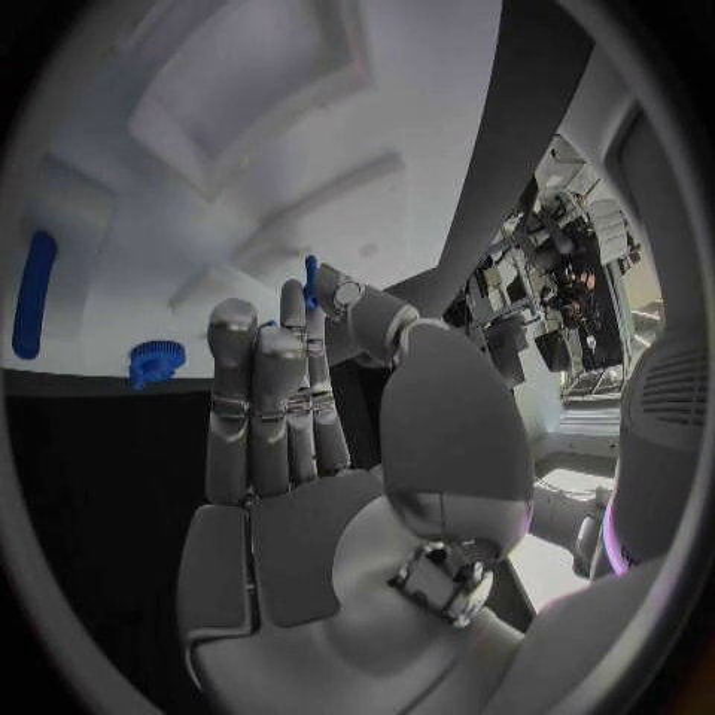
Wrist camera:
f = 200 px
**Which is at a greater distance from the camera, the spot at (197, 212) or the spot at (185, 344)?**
spot at (185, 344)

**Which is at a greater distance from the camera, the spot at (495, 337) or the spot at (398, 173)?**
spot at (495, 337)

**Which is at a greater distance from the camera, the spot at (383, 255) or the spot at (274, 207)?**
spot at (383, 255)

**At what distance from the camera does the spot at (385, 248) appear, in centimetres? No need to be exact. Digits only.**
16

